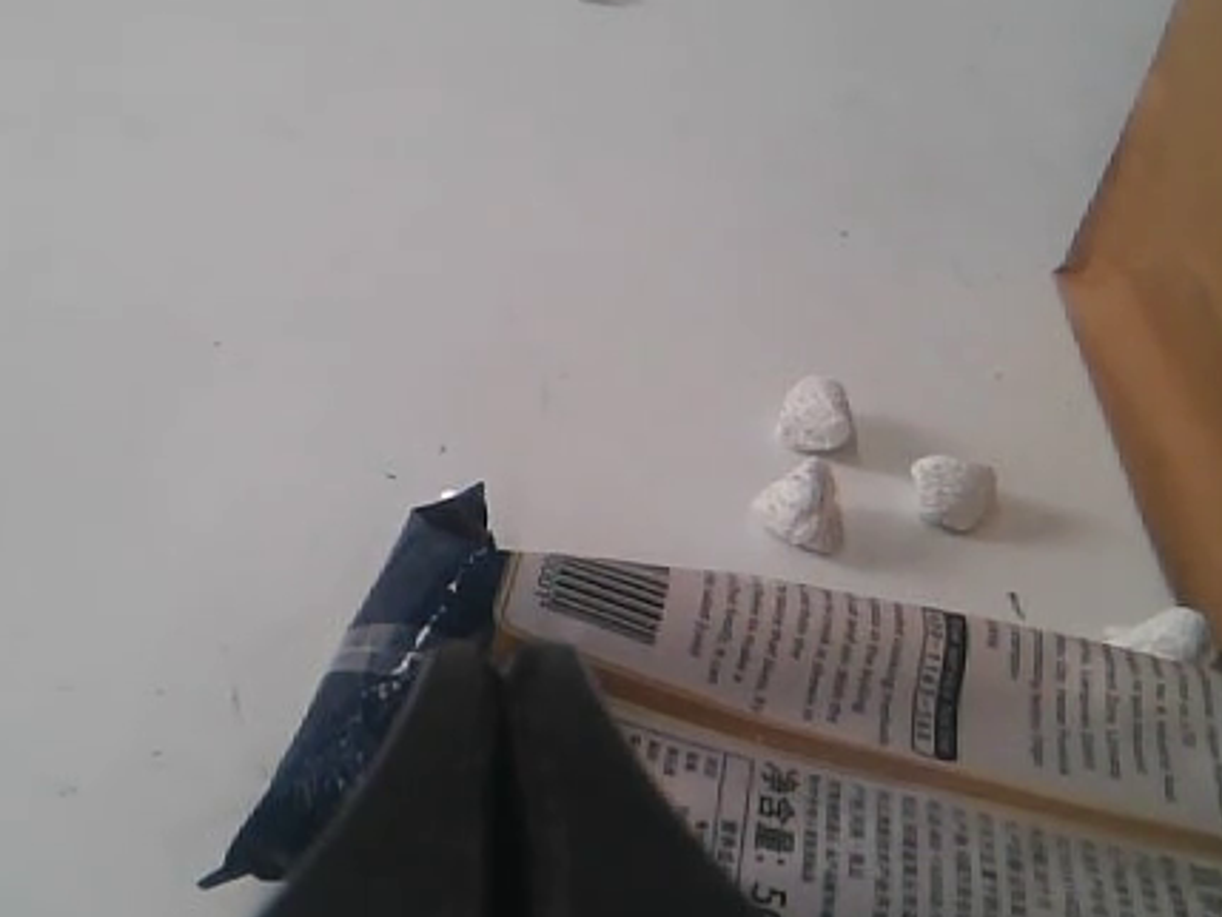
The breadth of the small white scrap at pixel 958,491 is about 1.7 cm.
Seen from the camera, the small white scrap at pixel 958,491 lies at a depth of 31.7 cm.
